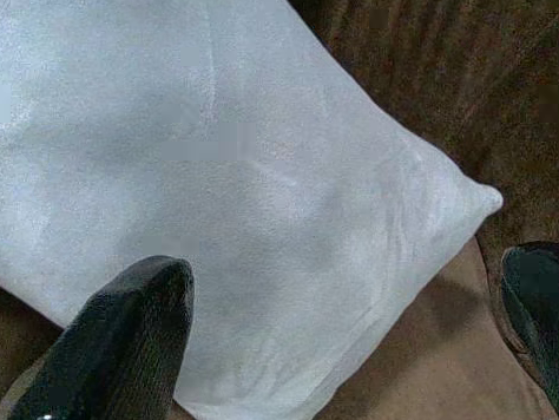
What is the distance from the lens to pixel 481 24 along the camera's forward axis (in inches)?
19.15

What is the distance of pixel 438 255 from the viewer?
31.6cm

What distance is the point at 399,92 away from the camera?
568 mm

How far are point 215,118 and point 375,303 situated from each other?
0.157 metres

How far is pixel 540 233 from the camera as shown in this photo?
0.419m

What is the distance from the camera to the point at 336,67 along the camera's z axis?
277mm

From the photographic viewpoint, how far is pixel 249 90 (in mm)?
232

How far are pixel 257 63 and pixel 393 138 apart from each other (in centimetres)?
10.6

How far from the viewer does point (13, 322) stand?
0.394 metres

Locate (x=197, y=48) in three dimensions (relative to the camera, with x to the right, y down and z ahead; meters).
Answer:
(-0.037, -0.073, 0.216)

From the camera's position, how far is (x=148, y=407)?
0.259 ft

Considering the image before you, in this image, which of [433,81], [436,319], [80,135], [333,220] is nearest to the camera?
[80,135]

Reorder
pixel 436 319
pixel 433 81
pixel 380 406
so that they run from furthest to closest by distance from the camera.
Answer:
pixel 433 81 > pixel 436 319 > pixel 380 406

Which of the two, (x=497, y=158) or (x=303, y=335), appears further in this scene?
(x=497, y=158)

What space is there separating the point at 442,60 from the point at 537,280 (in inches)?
19.34

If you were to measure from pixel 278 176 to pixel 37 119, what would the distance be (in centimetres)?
11.4

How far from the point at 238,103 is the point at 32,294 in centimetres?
13.7

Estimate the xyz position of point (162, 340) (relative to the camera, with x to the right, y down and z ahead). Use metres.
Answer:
(-0.021, 0.023, 0.086)

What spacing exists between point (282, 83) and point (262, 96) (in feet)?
0.052

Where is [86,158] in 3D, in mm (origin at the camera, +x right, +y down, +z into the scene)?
(-82, -22, 207)

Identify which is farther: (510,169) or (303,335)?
(510,169)

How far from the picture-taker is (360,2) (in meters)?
0.545

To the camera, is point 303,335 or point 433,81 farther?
point 433,81
